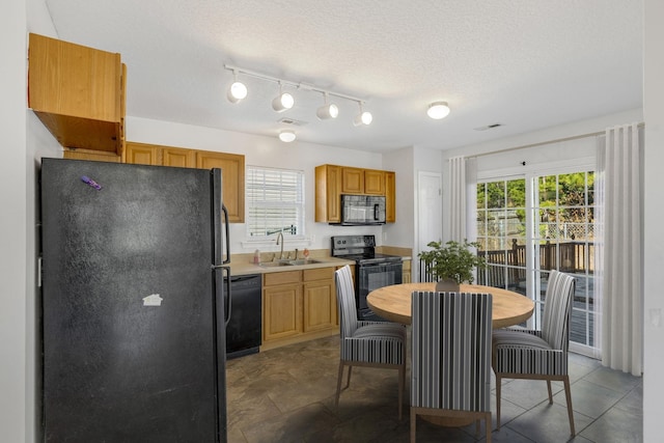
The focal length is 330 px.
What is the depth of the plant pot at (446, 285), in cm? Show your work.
Edges: (435, 285), (460, 285)
Actual size: about 19.2 cm
Apparent size = 460 - 435 = 25 px
Depth = focal length * actual size / apparent size = 330 * 19.2 / 25 = 253.4 cm
